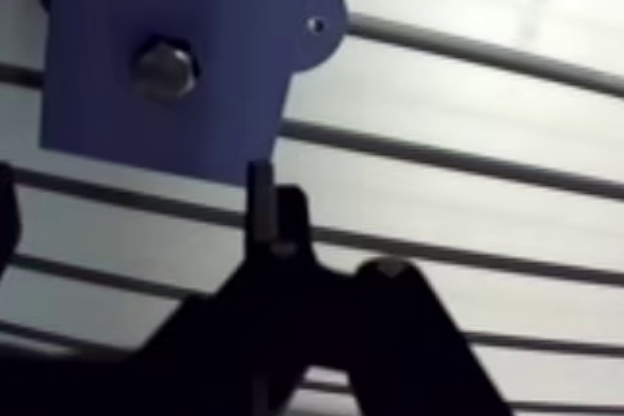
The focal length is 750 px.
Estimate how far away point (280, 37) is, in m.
0.21
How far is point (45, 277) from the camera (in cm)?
35.0
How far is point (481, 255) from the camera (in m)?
0.34
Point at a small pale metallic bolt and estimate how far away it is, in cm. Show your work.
Location: (166, 69)
Endpoints: (133, 69), (197, 69)
Size in pixels = 197 − 133 = 64 px
True size ≈ 1.9 cm
Depth = focal length × true size / size in pixels = 750 × 1.9 / 64 = 22.3 cm
